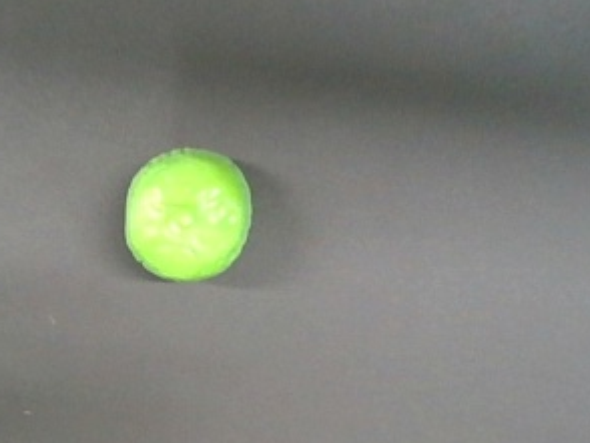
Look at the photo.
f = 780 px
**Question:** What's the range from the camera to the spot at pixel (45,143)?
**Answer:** ~46.0 cm

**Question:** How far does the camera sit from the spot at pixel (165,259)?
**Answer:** ~40.2 cm

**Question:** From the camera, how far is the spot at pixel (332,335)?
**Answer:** ~48.8 cm

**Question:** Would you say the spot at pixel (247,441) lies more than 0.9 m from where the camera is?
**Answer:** no

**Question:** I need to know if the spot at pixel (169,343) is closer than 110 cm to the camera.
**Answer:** yes

